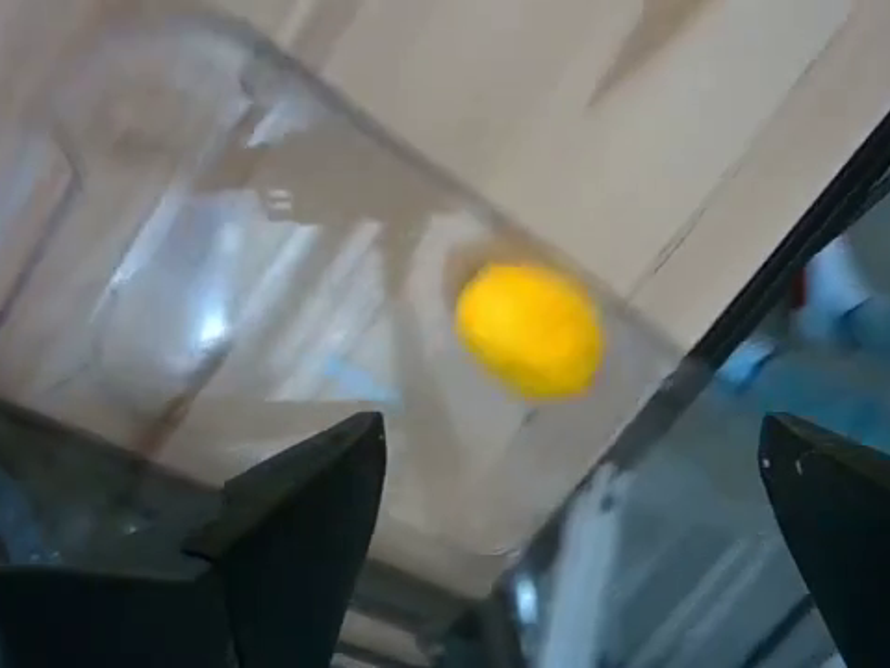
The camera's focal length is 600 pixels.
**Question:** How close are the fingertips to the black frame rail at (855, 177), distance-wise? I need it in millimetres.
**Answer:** 276 millimetres

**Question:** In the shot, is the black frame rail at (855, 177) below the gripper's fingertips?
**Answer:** no

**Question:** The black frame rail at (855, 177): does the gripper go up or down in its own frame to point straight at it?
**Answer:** up

